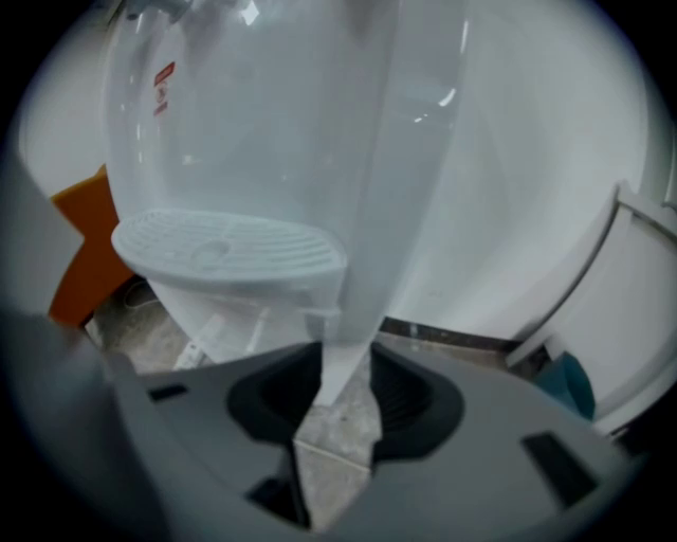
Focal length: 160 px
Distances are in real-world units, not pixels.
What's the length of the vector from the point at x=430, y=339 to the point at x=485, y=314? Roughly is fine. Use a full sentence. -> The vector from the point at x=430, y=339 to the point at x=485, y=314 has a length of 0.21m.
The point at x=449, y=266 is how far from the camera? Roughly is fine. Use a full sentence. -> From the viewpoint of this photo, the point at x=449, y=266 is 0.34m away.
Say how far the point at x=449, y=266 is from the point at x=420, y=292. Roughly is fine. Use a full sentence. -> A string stretched from the point at x=449, y=266 to the point at x=420, y=292 would measure 0.10m.
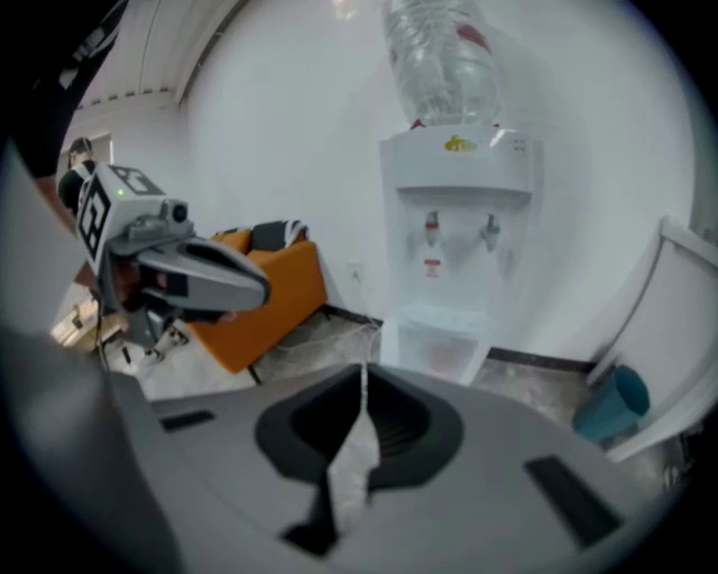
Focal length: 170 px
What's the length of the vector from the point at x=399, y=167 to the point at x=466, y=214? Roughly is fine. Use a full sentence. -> The vector from the point at x=399, y=167 to the point at x=466, y=214 has a length of 0.15m.
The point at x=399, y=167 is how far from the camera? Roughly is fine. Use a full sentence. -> From the viewpoint of this photo, the point at x=399, y=167 is 0.27m away.
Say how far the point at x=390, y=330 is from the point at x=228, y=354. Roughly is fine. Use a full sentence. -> A string stretched from the point at x=390, y=330 to the point at x=228, y=354 would measure 0.63m.
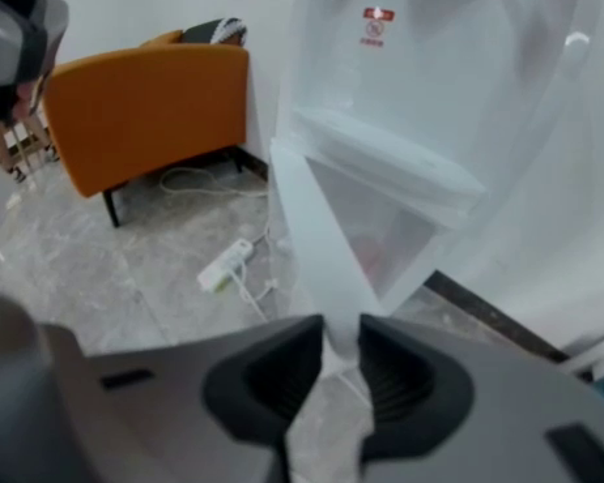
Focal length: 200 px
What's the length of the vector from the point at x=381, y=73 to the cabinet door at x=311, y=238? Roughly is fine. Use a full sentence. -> The vector from the point at x=381, y=73 to the cabinet door at x=311, y=238 has a length of 0.19m.
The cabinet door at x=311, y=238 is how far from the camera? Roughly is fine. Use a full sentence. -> From the viewpoint of this photo, the cabinet door at x=311, y=238 is 0.14m away.
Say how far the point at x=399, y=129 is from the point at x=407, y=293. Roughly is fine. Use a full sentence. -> A string stretched from the point at x=399, y=129 to the point at x=407, y=293 would measure 0.28m.
